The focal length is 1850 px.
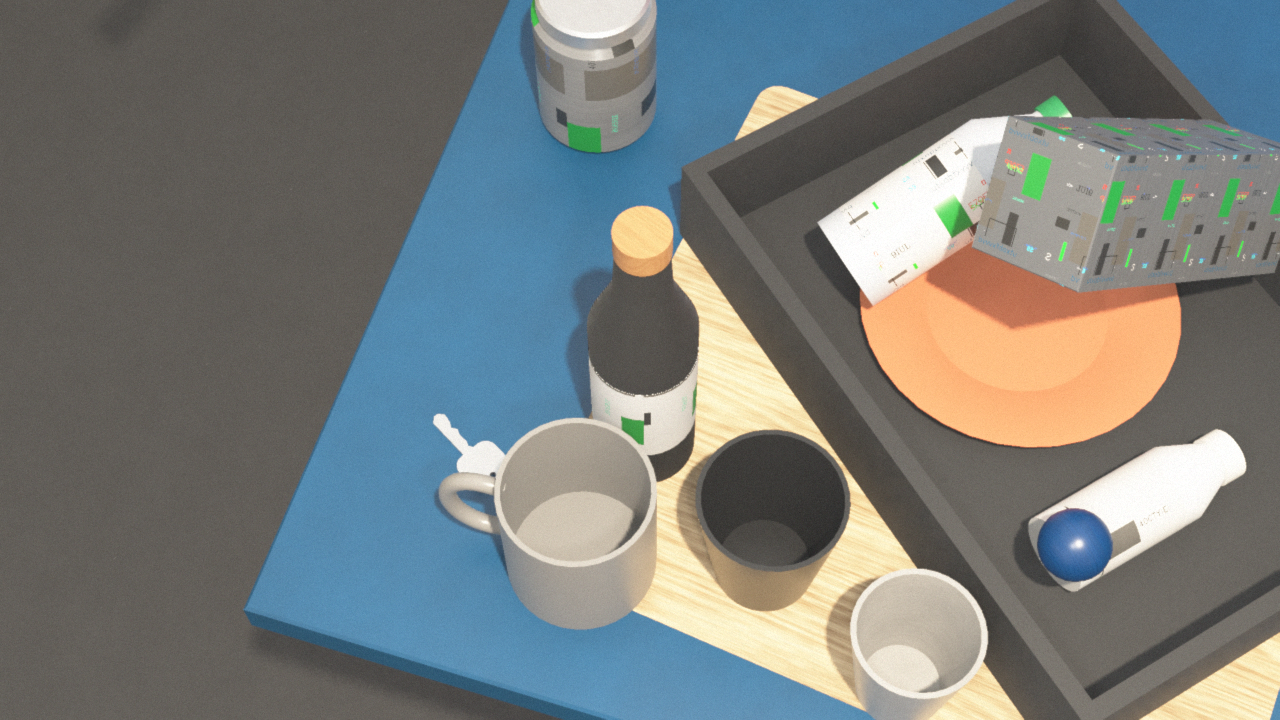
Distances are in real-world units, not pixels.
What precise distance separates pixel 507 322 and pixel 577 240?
73 mm

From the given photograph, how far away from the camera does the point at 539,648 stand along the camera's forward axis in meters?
1.04

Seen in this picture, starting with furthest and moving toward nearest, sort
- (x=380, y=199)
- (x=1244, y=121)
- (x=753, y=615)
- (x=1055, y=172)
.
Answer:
1. (x=380, y=199)
2. (x=1244, y=121)
3. (x=753, y=615)
4. (x=1055, y=172)

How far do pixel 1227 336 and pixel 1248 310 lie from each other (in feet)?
0.08

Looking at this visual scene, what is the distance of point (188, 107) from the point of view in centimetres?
238.0

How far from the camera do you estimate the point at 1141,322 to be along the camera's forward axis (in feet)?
3.68

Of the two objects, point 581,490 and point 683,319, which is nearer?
point 683,319

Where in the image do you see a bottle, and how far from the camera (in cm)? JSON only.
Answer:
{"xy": [645, 344], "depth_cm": 95.3}

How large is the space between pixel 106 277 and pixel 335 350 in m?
0.31

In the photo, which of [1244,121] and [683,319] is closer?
[683,319]

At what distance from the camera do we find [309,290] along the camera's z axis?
7.383 ft

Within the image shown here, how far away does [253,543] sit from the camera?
209.4 cm

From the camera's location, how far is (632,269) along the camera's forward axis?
903 millimetres

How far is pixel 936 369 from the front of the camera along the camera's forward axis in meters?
1.11

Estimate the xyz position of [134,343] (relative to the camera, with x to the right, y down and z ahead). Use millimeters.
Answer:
(-607, -20, 2217)

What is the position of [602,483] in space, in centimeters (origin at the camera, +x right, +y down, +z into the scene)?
(-2.2, 7.1, 106.8)

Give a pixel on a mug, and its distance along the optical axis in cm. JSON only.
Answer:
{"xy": [571, 518], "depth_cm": 107.4}

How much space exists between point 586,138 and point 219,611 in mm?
1064

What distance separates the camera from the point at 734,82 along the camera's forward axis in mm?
1227
